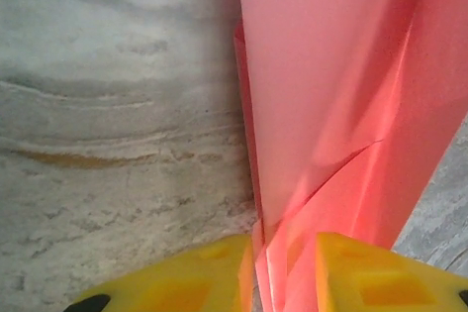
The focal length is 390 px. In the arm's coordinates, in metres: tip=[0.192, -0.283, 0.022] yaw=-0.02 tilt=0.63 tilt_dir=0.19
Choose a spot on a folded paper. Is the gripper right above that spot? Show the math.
Folded paper: at (350, 48)
Where the gripper would land: (259, 233)
Error right in the picture ≈ 0.029 m
Error up in the picture ≈ 0.045 m
Picture right, in the arm's axes = (cos(yaw), sin(yaw)) = (cos(-0.02), sin(-0.02)) = (1.000, -0.020)
Picture up, in the arm's axes = (-sin(yaw), cos(yaw)) = (0.020, 1.000)
Move = error right × picture right + error up × picture up = 0.029 × (1.000, -0.020) + 0.045 × (0.020, 1.000) = (0.030, 0.044) m
Goal = tip + move = (0.192, -0.283) + (0.030, 0.044) = (0.222, -0.239) m
Distance to move = √(0.030² + 0.044²) = 0.053 m
Lined up (within 0.02 m)? 0.053 ≥ 0.02, so no
